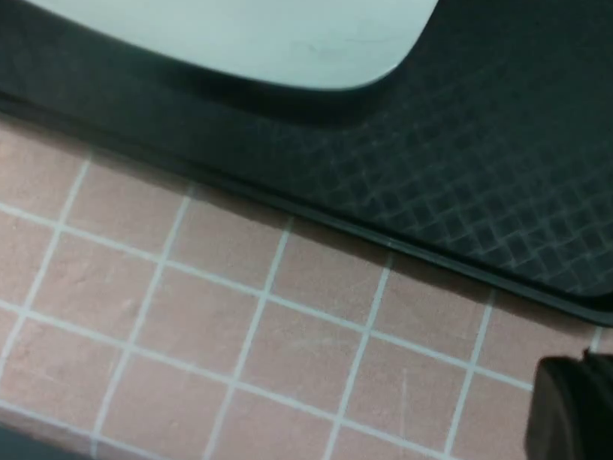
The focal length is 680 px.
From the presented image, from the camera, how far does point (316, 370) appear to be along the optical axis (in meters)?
0.309

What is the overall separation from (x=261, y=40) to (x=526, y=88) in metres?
0.131

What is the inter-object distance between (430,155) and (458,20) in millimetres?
71

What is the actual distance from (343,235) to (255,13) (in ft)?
0.384

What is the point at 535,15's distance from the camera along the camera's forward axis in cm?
33.8

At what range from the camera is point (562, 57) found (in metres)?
0.334

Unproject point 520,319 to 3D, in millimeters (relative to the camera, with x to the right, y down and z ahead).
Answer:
(99, 41, 311)

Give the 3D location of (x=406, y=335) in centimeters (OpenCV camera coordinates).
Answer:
(4.6, 4.8, 31.1)

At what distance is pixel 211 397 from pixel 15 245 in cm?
11.4

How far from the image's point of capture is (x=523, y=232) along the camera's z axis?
318 mm

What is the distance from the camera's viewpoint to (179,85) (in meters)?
0.330

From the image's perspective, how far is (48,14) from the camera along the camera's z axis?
33.6 cm

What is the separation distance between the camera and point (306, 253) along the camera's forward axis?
0.319 metres

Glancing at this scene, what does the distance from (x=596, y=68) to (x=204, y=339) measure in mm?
231

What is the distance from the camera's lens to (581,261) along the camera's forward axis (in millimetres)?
315

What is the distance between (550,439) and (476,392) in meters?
0.222

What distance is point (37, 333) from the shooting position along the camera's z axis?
0.313 m

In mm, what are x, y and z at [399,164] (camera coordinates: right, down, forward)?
(44, -31, 324)
